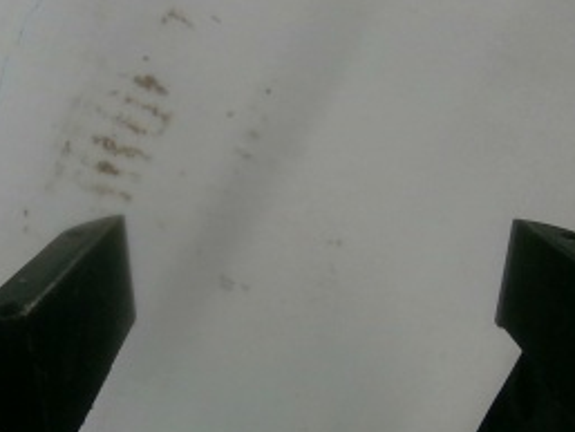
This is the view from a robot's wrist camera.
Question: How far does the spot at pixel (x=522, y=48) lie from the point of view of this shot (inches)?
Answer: About 9.9 in.

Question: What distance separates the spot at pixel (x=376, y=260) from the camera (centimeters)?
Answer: About 25.3 cm.

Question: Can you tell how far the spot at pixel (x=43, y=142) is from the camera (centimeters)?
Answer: About 22.8 cm.

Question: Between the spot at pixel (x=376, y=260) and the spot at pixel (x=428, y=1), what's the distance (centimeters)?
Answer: About 13.2 cm.

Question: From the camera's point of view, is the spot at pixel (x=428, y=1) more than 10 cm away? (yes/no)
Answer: Yes.

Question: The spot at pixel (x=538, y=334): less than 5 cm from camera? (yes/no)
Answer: No.

